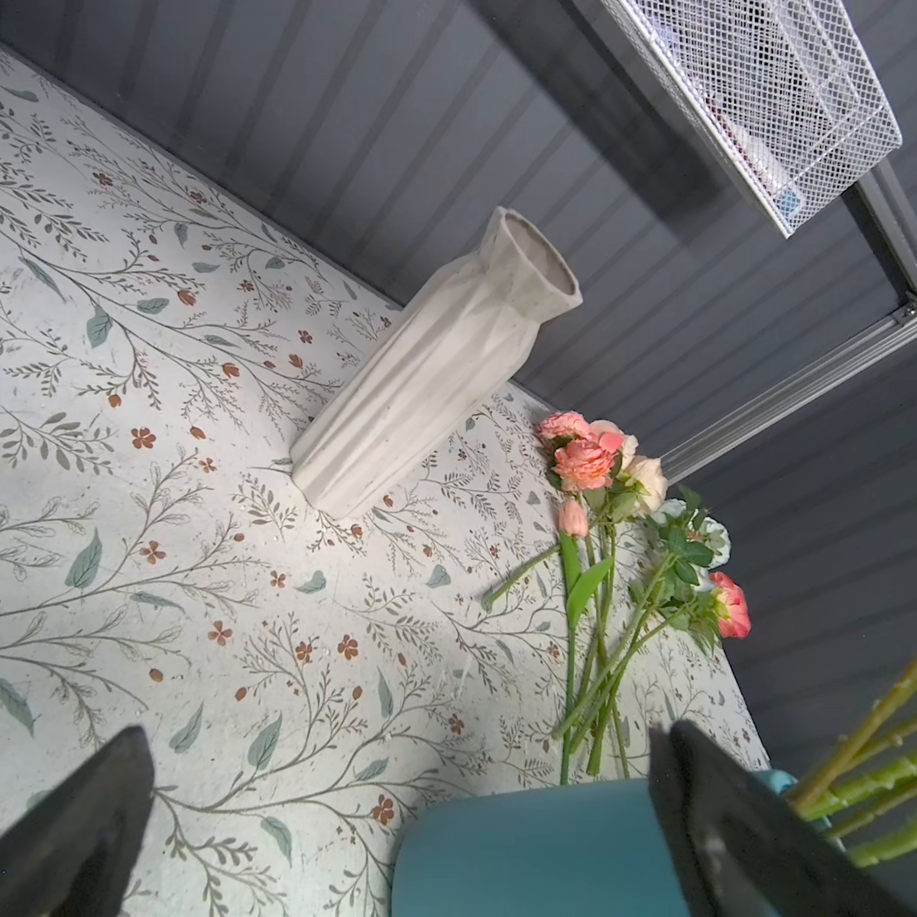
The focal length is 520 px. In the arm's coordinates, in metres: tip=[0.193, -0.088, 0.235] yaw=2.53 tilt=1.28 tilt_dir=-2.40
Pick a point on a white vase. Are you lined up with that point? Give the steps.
White vase: pixel (433, 373)
Going straight down, the gripper lands at: (95, 883)
Error right in the image ≈ 0.075 m
Error up in the image ≈ 0.227 m
Image right, in the arm's axes = (cos(yaw), sin(yaw)) = (cos(2.53), sin(2.53)) = (-0.819, 0.574)
Image up, in the arm's axes = (-sin(yaw), cos(yaw)) = (-0.574, -0.819)
Move = error right × image right + error up × image up = 0.075 × (-0.819, 0.574) + 0.227 × (-0.574, -0.819) = (-0.192, -0.143) m
Goal = tip + move = (0.193, -0.088) + (-0.192, -0.143) = (0.001, -0.231) m
Length of the move = √((-0.192)² + (-0.143)²) = 0.239 m
Lined up (within 0.02 m)? 0.239 ≥ 0.02, so no
